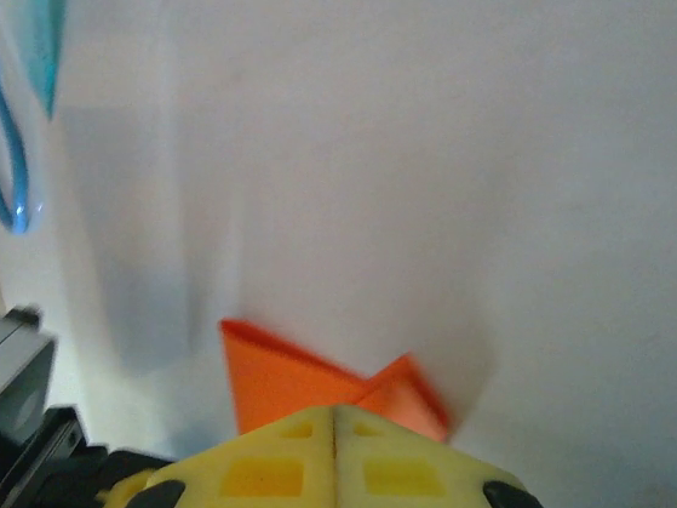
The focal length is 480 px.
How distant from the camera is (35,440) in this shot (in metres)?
0.17

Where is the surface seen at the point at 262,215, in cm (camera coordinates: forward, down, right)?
(12.7, -1.0, -2.0)

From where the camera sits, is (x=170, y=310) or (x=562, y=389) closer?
(x=562, y=389)

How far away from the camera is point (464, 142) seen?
7.9 centimetres

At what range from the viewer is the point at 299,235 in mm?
117

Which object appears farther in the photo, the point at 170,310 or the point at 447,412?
the point at 170,310

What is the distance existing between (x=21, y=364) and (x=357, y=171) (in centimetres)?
10.4

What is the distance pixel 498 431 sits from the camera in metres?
0.09

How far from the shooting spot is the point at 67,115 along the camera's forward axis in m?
0.23

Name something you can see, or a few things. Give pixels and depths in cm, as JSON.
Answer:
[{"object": "paper plane", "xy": [276, 382], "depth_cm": 13.8}]

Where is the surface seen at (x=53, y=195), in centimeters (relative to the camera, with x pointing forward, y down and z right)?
(28.7, -3.6, -17.5)

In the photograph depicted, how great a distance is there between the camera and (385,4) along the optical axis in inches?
3.31

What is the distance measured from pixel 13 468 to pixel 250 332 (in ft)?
0.32

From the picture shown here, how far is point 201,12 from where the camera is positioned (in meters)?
0.13

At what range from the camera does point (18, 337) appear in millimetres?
129

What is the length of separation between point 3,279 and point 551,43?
66.5cm

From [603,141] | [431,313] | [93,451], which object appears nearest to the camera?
[603,141]

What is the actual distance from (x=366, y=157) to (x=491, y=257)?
0.03m
